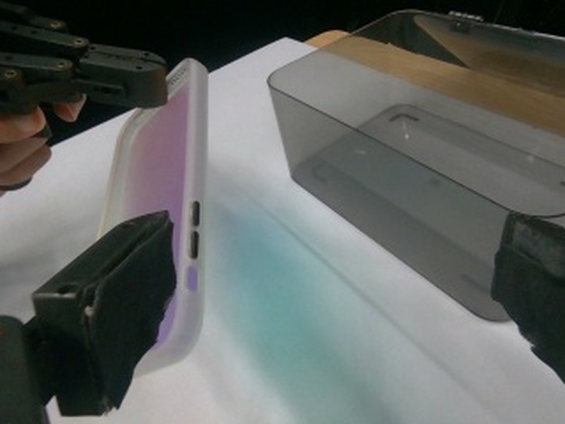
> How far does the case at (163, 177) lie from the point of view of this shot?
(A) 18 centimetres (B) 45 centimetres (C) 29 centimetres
A
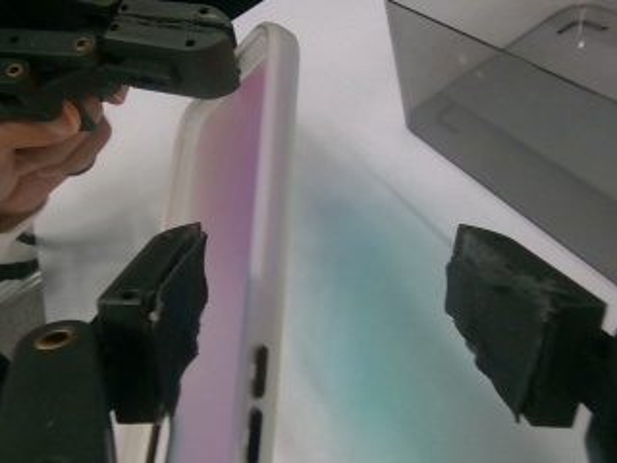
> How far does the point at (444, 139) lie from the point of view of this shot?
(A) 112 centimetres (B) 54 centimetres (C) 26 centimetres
C
